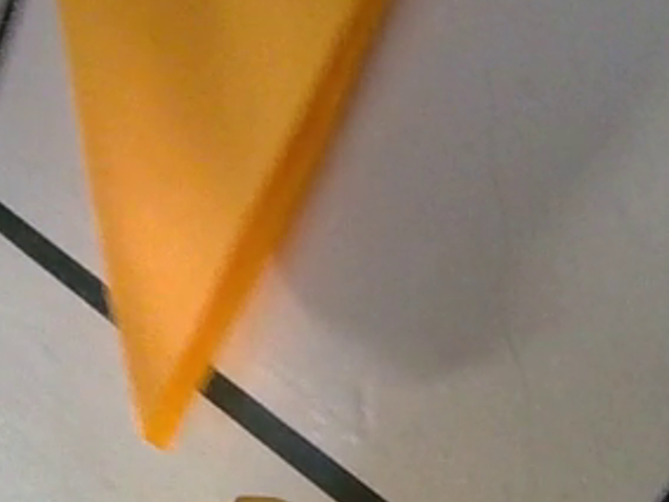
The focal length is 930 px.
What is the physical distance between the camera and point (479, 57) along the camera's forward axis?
93 millimetres

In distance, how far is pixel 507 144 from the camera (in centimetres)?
9.3

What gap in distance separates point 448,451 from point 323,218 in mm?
28

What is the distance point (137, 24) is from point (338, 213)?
0.109 feet

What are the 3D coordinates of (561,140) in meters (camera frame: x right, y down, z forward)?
(0.021, -0.011, 0.091)

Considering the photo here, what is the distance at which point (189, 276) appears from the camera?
10.6 cm

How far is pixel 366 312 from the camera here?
0.102m

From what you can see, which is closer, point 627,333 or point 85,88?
point 627,333

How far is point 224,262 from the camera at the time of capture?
10.5 centimetres

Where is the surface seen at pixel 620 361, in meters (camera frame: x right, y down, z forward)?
(0.026, 0.010, 0.090)

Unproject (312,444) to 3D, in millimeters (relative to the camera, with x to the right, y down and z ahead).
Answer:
(-3, 22, 107)

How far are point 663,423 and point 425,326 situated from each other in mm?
24

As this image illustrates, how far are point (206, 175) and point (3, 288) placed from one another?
0.042 meters

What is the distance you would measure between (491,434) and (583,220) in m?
0.023

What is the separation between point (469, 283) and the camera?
96 mm

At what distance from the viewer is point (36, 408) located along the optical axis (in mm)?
127

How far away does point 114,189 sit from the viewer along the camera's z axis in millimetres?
111

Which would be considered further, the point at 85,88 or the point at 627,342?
the point at 85,88

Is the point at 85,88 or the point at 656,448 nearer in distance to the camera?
the point at 656,448

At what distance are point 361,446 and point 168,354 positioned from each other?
2.5 centimetres

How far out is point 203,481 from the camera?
11.4 centimetres
